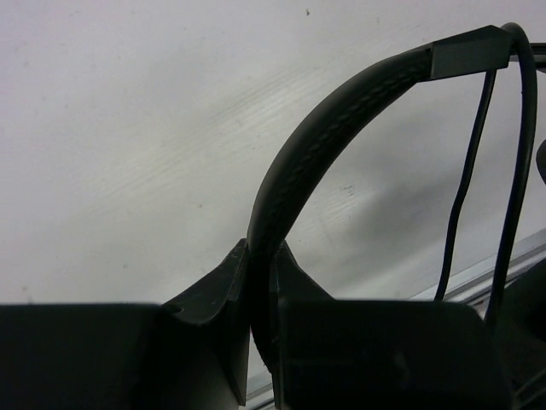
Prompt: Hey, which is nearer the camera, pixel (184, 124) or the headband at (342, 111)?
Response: the headband at (342, 111)

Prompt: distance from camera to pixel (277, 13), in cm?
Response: 27.4 centimeters

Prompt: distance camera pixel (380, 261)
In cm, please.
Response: 30.1 centimeters

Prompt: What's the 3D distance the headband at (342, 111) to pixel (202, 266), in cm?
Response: 23.3 centimeters

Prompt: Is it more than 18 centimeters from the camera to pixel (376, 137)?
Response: yep

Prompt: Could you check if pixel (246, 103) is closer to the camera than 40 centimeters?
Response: yep

